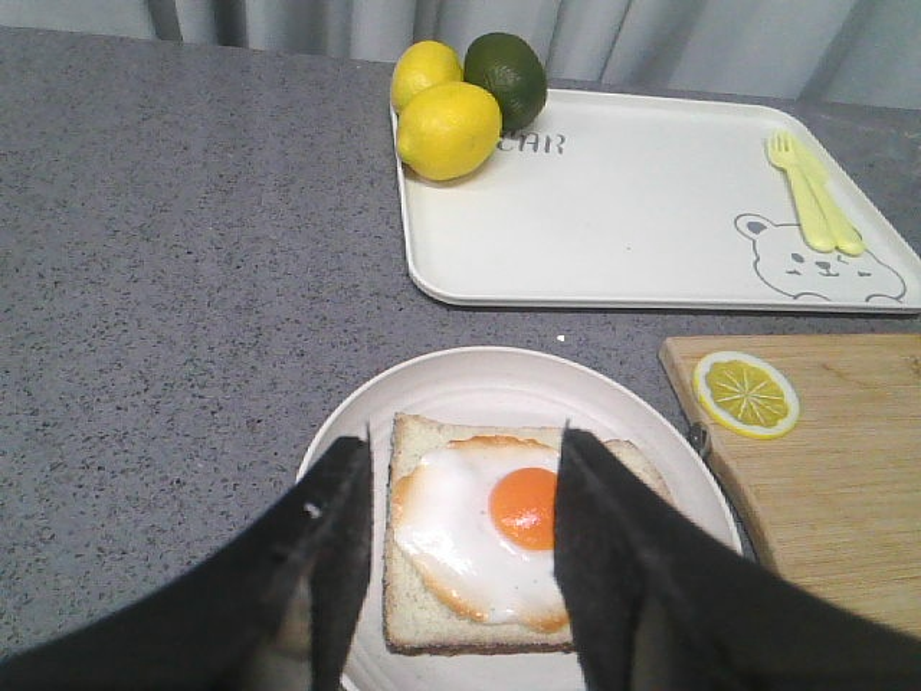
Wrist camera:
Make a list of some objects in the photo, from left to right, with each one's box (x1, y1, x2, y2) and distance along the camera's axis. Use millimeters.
1. white plate: [298, 347, 741, 691]; 376 mm
2. bread slice: [383, 413, 672, 655]; 280 mm
3. yellow lemon: [391, 40, 463, 114]; 526 mm
4. fried egg: [393, 436, 568, 632]; 305 mm
5. yellow lemon: [396, 82, 502, 181]; 476 mm
6. white tray: [397, 89, 921, 312]; 530 mm
7. wooden cutting board: [661, 334, 921, 636]; 348 mm
8. lemon slice: [692, 351, 800, 439]; 388 mm
9. yellow fork: [767, 132, 836, 252]; 609 mm

